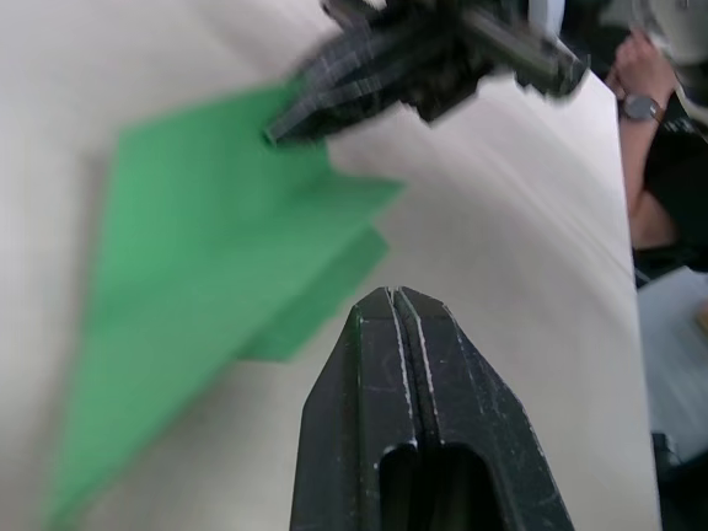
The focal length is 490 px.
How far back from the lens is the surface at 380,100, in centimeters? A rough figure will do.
The camera is 17 cm from the surface at 380,100.
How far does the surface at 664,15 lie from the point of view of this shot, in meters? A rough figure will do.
It's roughly 0.22 m from the lens.
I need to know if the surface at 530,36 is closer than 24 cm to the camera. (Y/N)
Y.
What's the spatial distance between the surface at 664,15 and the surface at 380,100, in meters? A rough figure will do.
Straight line: 0.15 m.
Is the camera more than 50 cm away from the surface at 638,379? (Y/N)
N.
